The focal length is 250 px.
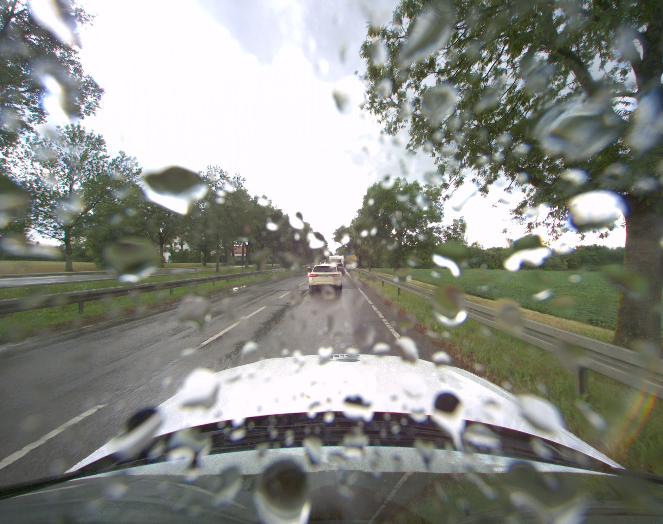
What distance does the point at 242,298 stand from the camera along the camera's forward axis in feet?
35.5

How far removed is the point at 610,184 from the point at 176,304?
12041 millimetres

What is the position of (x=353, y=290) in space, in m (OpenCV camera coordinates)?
(0.93, 1.58, 13.09)

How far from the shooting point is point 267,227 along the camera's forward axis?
137 ft

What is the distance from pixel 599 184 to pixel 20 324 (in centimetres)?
1239

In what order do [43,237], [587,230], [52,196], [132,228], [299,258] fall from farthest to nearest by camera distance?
[299,258] > [132,228] > [43,237] > [52,196] > [587,230]

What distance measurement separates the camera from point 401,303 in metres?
8.12

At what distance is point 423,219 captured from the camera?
63.6ft

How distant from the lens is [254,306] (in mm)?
8436

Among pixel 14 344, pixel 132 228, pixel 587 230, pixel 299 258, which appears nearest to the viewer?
pixel 14 344

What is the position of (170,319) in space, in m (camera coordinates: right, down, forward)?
(-4.50, 1.59, 6.75)

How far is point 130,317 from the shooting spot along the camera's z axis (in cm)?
721

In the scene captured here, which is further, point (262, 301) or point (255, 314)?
point (262, 301)

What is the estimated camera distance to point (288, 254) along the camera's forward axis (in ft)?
172

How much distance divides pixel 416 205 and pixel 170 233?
30938mm

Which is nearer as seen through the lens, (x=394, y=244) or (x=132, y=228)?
(x=394, y=244)

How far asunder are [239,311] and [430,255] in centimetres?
2254

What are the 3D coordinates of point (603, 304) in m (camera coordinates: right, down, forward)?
(18.12, 2.92, 16.81)

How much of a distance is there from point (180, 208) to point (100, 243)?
28.6 ft

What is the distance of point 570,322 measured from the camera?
35.7 ft

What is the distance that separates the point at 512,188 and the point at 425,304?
15.2 feet

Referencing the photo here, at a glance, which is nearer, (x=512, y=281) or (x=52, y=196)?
(x=52, y=196)

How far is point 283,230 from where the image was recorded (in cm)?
4386
